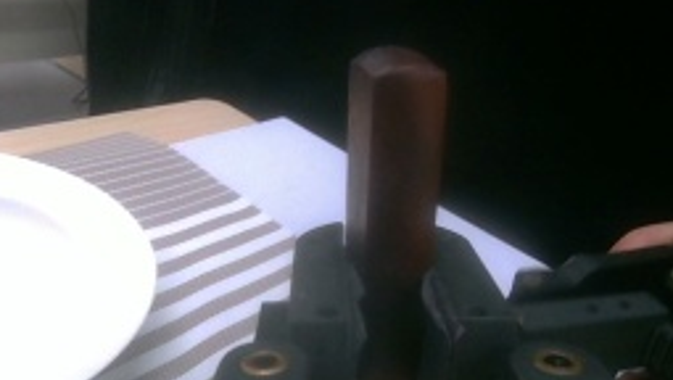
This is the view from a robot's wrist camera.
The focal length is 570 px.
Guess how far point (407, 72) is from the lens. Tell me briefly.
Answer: Around 0.081 m.
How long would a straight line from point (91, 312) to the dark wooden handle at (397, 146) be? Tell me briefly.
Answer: Close to 0.243 m.
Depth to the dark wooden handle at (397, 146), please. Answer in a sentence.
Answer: It's about 0.083 m away.
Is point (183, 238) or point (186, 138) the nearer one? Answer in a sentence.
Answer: Point (183, 238) is closer.
